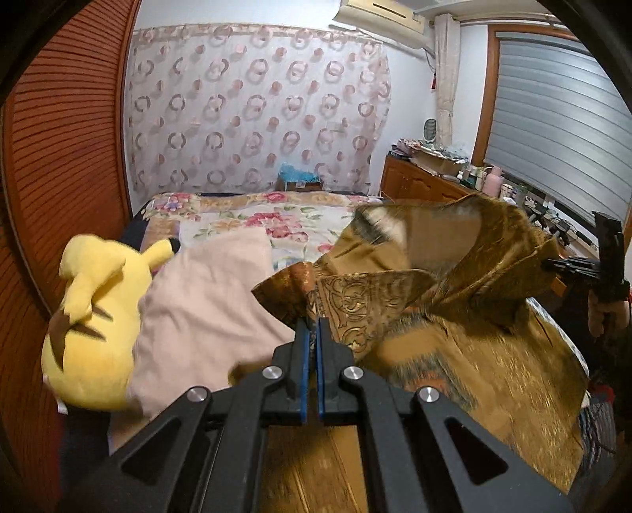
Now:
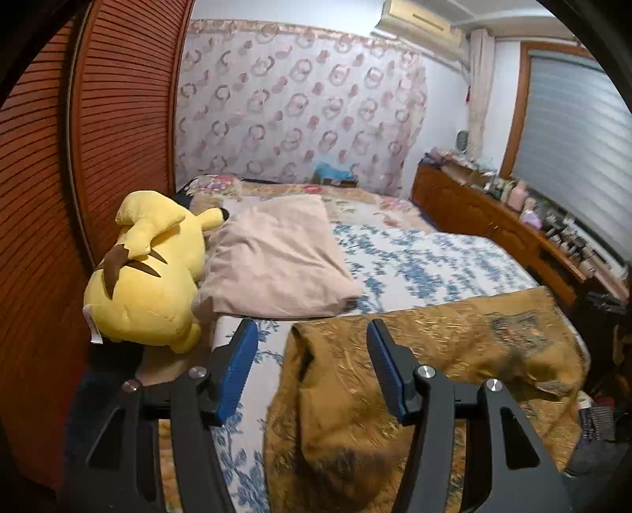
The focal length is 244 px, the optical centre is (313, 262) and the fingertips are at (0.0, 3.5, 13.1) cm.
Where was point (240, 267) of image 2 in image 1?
[163, 356]
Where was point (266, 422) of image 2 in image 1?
out of view
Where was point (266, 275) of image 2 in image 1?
[192, 364]
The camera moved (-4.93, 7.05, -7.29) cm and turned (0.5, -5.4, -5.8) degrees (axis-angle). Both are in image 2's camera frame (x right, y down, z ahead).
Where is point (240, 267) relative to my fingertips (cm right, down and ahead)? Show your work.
Match in image 1: (163, 356)
Lens distortion: too large to triangulate
Depth ≈ 27.1 cm
Right of the camera ≈ -8.4 cm
Down from the camera ≈ 0.7 cm
From the fingertips = (right, down, depth) - fingertips = (-8.4, 0.7, 27.1) - (0.0, 3.5, 13.1) = (-8.4, -2.8, 14.0) cm
Between the fingers? no
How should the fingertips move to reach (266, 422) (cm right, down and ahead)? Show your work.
Match in image 1: out of view, so can't triangulate
Depth ≈ 15.8 cm
Right of the camera ≈ -3.7 cm
Down from the camera ≈ 12.6 cm
From the fingertips = (right, down, depth) - fingertips = (-3.7, 12.6, 15.8) - (0.0, 3.5, 13.1) = (-3.7, 9.1, 2.7) cm
Between the fingers? no
